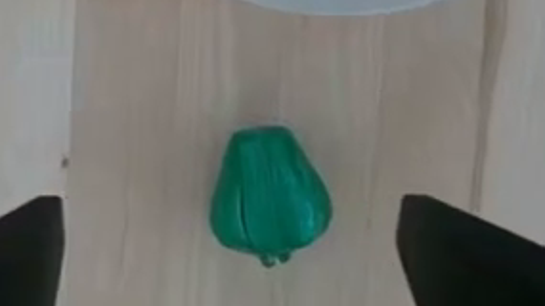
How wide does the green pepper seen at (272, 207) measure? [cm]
4.8 cm.
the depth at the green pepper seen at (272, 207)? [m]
0.252 m.
